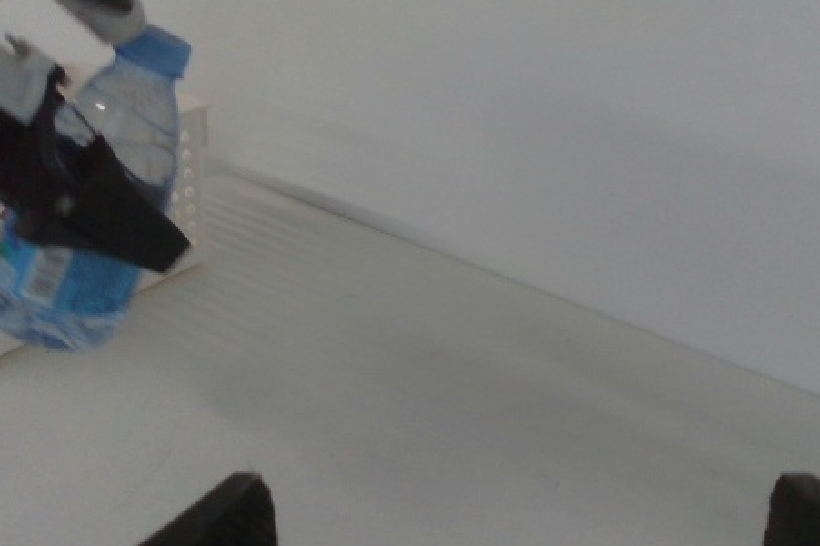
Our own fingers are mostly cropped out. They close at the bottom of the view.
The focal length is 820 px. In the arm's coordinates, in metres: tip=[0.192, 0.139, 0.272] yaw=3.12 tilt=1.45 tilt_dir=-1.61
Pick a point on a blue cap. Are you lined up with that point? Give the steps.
Blue cap: pixel (157, 50)
Where the gripper would land, going straight down: below the image
Error right in the image ~ -0.171 m
Error up in the image ~ 0.340 m
Image right, in the arm's axes = (cos(yaw), sin(yaw)) = (cos(3.12), sin(3.12)) = (-1.000, 0.022)
Image up, in the arm's axes = (-sin(yaw), cos(yaw)) = (-0.022, -1.000)
Move = error right * image right + error up * image up = -0.171 * (-1.000, 0.022) + 0.340 * (-0.022, -1.000) = (0.164, -0.344) m
Goal = tip + move = (0.192, 0.139) + (0.164, -0.344) = (0.356, -0.205) m
Distance to move = sqrt(0.164**2 + (-0.344)**2) = 0.381 m
Lined up (within 0.02 m)? 0.381 >= 0.02, so no
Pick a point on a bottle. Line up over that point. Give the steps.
Bottle: pixel (55, 292)
Where the gripper would land, going straight down: below the image
Error right in the image ~ -0.198 m
Error up in the image ~ 0.253 m
Image right, in the arm's axes = (cos(yaw), sin(yaw)) = (cos(3.12), sin(3.12)) = (-1.000, 0.022)
Image up, in the arm's axes = (-sin(yaw), cos(yaw)) = (-0.022, -1.000)
Move = error right * image right + error up * image up = -0.198 * (-1.000, 0.022) + 0.253 * (-0.022, -1.000) = (0.192, -0.257) m
Goal = tip + move = (0.192, 0.139) + (0.192, -0.257) = (0.384, -0.118) m
Distance to move = sqrt(0.192**2 + (-0.257)**2) = 0.321 m
Lined up to begin with (within 0.02 m)? 0.321 >= 0.02, so no
